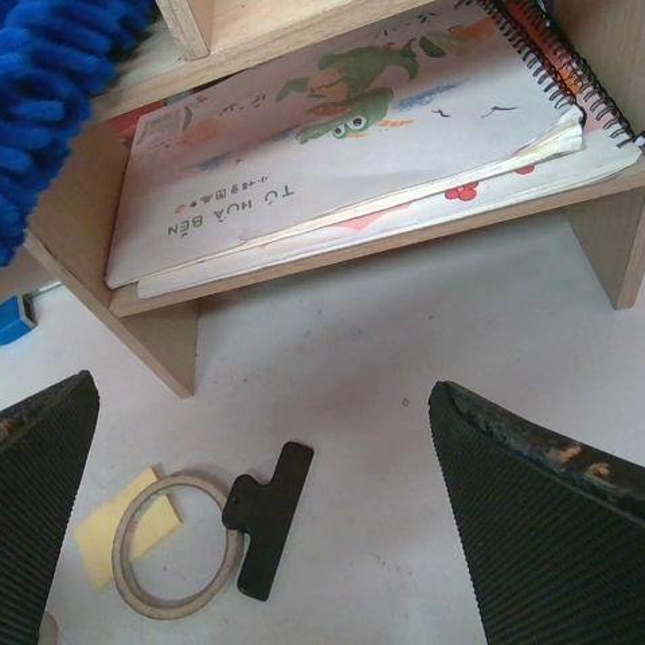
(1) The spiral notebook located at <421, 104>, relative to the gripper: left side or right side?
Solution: right
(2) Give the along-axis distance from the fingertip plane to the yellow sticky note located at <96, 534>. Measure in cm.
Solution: approximately 5.0 centimeters
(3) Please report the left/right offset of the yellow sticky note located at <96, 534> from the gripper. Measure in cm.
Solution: left 12.6 centimeters
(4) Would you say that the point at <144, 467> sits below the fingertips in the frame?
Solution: yes
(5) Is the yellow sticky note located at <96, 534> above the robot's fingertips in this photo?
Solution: no
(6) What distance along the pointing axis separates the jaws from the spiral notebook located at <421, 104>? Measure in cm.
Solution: approximately 22.8 centimeters
